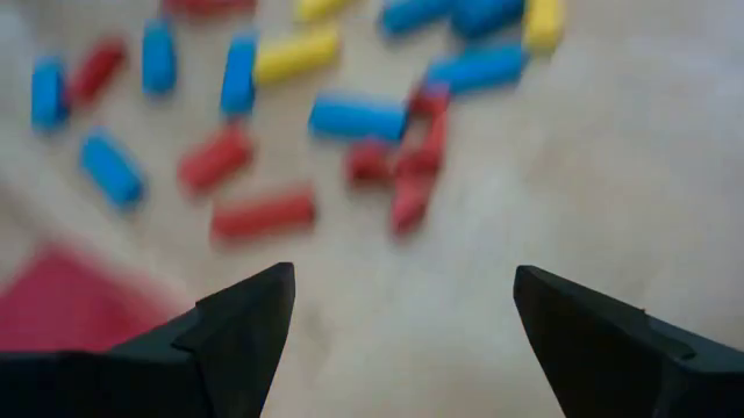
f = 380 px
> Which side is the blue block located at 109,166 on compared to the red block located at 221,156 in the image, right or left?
left
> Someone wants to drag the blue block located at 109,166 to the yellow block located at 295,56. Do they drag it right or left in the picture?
right
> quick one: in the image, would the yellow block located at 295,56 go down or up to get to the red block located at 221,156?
down
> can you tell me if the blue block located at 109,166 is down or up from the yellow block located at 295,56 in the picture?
down
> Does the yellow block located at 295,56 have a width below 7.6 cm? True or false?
true
